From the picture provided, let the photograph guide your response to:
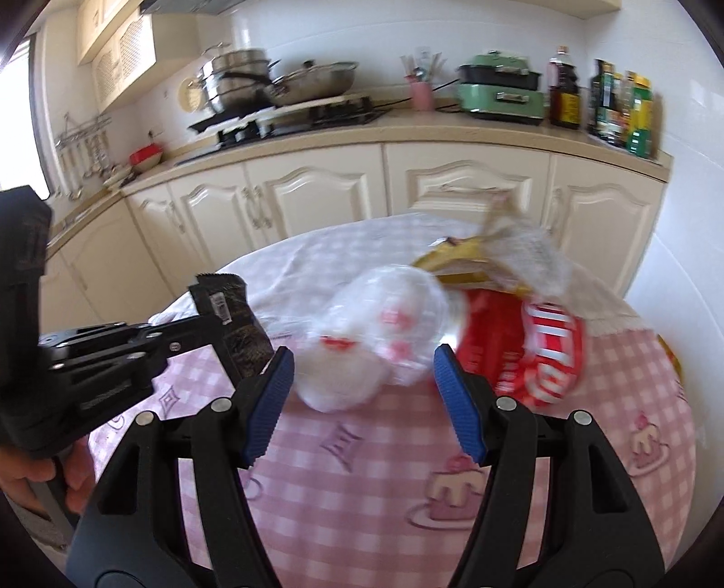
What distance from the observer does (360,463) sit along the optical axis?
0.14 meters

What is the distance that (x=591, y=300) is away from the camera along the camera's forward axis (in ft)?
0.67

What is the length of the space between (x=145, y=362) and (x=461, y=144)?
636 mm

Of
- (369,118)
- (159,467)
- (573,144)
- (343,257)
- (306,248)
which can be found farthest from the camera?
(369,118)

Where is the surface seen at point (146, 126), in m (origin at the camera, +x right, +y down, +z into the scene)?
(-1.458, -1.021, 1.236)

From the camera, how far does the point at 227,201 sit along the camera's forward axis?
797 millimetres

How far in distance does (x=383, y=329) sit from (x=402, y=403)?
0.06m

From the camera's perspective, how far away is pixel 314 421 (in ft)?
0.55

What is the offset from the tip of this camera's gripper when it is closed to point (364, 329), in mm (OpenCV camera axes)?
(0, -6, 37)

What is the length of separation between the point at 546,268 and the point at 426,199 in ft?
1.77

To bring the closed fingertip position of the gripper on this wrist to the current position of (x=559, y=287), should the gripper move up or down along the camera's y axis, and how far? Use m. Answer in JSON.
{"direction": "up", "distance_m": 0.031}

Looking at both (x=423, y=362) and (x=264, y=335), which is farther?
(x=264, y=335)

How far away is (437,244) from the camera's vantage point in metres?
0.31

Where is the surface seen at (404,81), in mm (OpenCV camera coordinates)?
(160, -773, 888)

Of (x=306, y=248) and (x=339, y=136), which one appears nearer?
(x=306, y=248)

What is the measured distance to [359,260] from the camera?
30.1 centimetres

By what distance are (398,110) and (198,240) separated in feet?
2.97

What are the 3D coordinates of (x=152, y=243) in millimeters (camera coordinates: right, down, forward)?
(-1010, -171, 1052)

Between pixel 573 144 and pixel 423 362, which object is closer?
pixel 423 362

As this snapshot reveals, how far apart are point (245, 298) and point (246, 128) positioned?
2.725 feet

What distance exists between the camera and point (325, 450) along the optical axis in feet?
0.49

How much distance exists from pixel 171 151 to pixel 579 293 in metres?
2.00

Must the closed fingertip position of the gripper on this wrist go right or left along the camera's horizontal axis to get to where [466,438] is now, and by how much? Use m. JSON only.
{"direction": "right", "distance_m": 0.031}

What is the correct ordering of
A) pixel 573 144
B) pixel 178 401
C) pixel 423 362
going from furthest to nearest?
pixel 573 144, pixel 178 401, pixel 423 362

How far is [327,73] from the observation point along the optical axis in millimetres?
679

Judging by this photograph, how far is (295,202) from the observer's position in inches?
29.22

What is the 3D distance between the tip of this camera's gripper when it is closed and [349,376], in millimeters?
36
